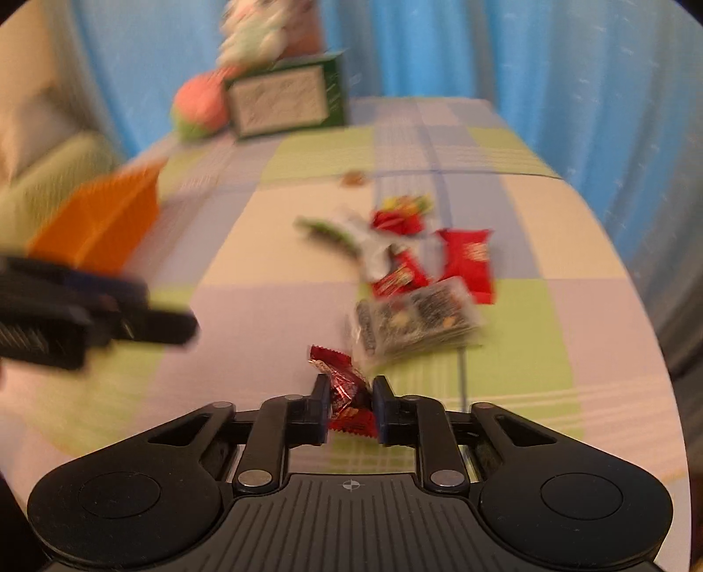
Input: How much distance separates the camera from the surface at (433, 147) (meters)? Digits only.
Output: 0.406
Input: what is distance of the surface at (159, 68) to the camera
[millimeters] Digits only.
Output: 819
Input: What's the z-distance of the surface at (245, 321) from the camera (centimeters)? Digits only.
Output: 24.3
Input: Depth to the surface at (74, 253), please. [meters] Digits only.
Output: 0.369
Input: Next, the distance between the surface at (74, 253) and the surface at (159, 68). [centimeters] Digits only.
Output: 94.6
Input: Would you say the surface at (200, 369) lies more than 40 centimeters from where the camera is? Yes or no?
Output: No
